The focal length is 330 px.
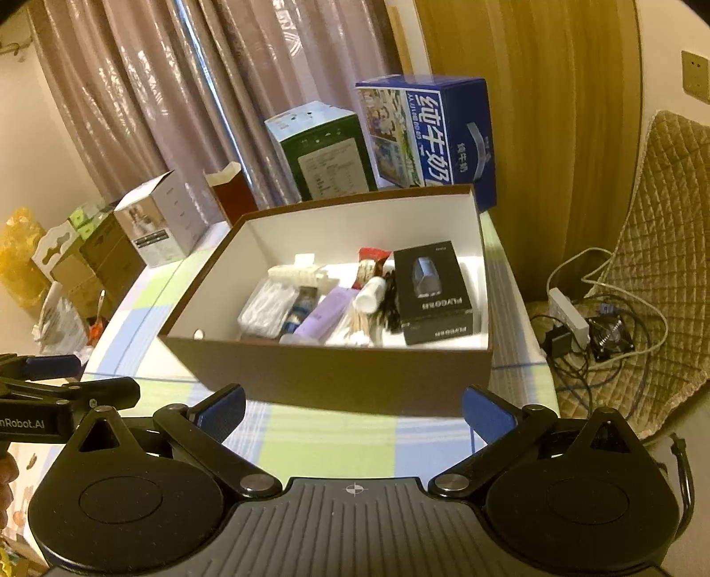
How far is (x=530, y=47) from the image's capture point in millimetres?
411

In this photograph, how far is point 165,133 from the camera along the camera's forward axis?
4.161 feet

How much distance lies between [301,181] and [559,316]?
0.596 meters

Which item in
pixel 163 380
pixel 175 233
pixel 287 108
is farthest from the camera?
pixel 287 108

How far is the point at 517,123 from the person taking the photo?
0.529m

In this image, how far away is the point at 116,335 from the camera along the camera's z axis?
0.563 meters

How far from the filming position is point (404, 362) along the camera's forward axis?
24.3cm

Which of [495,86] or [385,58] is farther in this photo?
[385,58]

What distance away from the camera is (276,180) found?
4.864 feet

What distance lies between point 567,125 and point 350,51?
996mm

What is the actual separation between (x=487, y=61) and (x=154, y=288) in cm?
82.8

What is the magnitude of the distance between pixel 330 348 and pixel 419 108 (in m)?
0.394

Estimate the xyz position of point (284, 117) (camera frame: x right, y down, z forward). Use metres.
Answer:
(-0.140, -0.373, 0.573)

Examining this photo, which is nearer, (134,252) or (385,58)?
(385,58)

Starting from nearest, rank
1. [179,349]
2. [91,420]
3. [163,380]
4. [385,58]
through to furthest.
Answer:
[91,420], [179,349], [163,380], [385,58]

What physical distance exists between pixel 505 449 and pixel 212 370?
34.0 cm

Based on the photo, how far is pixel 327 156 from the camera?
468mm

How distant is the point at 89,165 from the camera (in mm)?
1360

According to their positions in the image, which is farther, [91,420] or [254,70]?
[254,70]

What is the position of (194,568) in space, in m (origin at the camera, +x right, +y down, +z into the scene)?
(-0.023, 0.038, 0.032)

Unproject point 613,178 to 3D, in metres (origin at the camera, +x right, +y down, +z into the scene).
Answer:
(0.625, -0.308, 0.572)

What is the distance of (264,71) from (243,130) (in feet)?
0.969

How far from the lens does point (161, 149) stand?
131.8 centimetres
